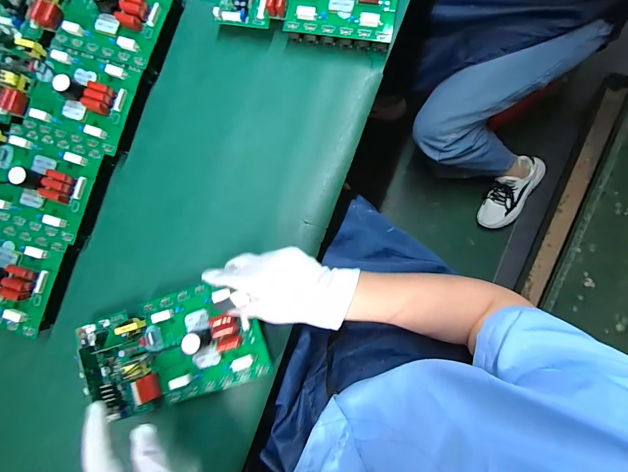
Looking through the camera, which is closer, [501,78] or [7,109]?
[7,109]

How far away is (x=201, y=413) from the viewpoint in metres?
0.427

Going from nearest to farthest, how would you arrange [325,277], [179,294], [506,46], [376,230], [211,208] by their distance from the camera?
[325,277] → [179,294] → [211,208] → [376,230] → [506,46]

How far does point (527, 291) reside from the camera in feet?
3.126

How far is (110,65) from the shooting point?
432mm

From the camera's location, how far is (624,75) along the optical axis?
36.81 inches

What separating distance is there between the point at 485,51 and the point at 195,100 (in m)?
0.561

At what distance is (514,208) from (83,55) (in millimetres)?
1091

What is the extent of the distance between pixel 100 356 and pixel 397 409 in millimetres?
345

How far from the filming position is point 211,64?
45.6cm

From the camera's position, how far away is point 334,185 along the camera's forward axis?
1.421 feet

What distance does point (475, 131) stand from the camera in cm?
79.0

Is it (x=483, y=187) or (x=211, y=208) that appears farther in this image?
(x=483, y=187)

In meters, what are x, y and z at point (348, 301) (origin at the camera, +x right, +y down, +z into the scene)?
(0.036, 0.069, 0.345)

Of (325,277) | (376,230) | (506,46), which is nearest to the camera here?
(325,277)

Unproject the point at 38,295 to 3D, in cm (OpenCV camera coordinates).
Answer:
(-33.3, 7.2, 40.3)

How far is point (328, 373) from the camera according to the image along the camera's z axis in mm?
467

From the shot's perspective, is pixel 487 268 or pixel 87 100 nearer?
pixel 87 100

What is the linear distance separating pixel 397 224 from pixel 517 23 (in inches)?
24.75

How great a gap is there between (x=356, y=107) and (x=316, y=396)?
0.394 m

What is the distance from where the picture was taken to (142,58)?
1.408 ft

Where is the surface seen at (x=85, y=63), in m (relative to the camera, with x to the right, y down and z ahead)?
(-0.295, -0.222, 0.436)

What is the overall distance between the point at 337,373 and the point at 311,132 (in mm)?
332
